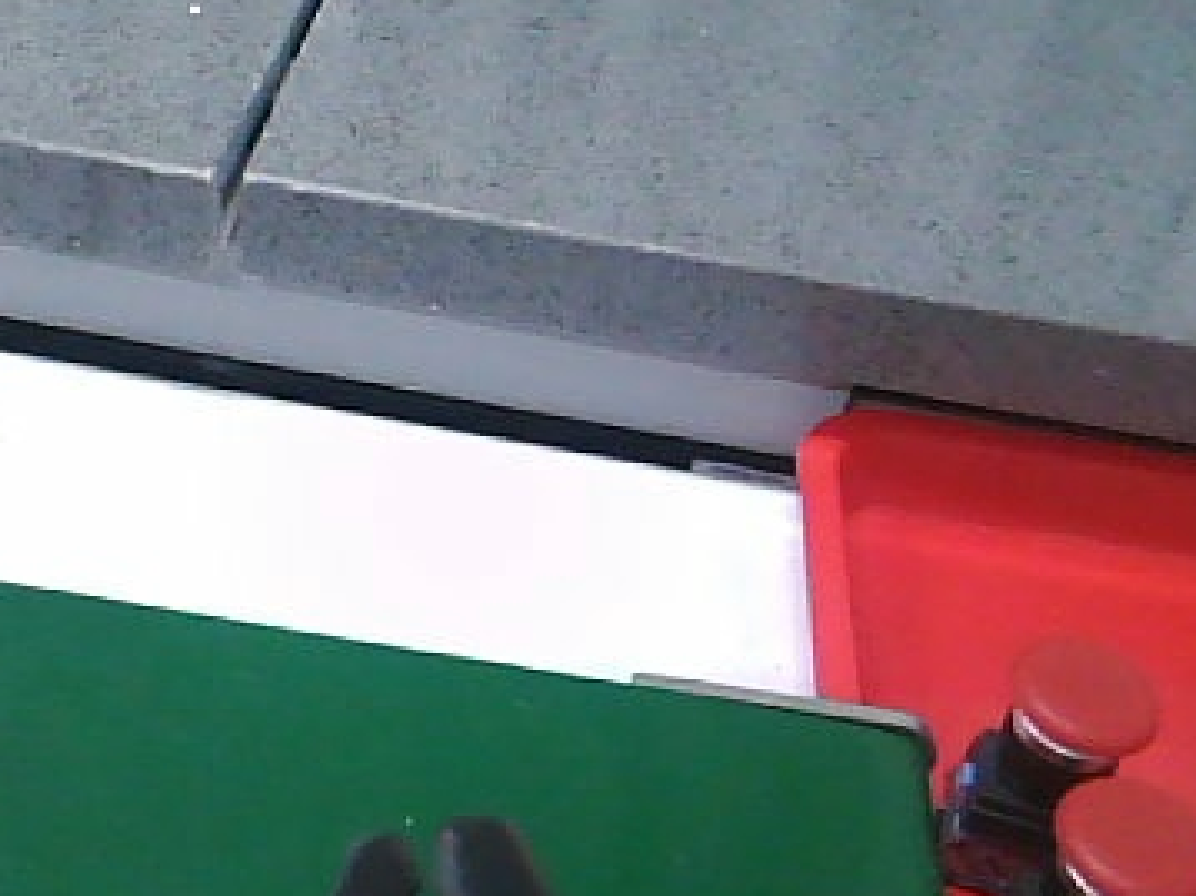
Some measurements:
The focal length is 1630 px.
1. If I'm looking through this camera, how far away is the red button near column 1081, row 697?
It's about 41.0 cm away.
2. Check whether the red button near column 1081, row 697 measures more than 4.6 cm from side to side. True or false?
False.
